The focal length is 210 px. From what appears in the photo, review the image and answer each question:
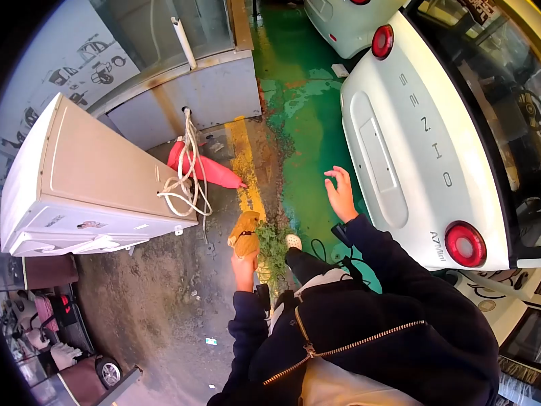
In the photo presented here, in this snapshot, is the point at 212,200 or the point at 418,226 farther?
the point at 212,200

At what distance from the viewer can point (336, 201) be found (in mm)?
490

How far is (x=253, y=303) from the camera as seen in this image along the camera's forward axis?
468mm

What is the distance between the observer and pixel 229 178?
56.06 inches

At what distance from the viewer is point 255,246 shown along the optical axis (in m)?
0.51

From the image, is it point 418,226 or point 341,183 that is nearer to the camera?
point 341,183

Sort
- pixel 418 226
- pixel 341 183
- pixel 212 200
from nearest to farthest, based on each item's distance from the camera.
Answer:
pixel 341 183
pixel 418 226
pixel 212 200

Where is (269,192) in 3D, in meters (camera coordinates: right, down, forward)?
(-0.008, -0.073, 1.463)

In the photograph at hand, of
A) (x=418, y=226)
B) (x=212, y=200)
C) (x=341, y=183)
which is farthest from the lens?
(x=212, y=200)

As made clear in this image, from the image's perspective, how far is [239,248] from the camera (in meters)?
0.49

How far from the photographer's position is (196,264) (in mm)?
1420

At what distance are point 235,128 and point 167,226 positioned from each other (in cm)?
89.5

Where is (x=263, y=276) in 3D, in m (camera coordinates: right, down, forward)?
(-0.050, 0.473, 1.300)

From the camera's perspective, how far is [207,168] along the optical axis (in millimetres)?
1413

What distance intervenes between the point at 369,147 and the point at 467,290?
0.95 meters

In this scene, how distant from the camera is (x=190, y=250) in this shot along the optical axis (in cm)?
143.4

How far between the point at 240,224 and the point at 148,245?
131.9 centimetres

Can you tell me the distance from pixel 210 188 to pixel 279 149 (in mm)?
578

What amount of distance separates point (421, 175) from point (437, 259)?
355mm

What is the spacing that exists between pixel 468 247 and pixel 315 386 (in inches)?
27.05

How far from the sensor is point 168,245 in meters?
1.45

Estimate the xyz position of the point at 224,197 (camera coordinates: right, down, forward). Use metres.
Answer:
(-0.331, -0.044, 1.478)
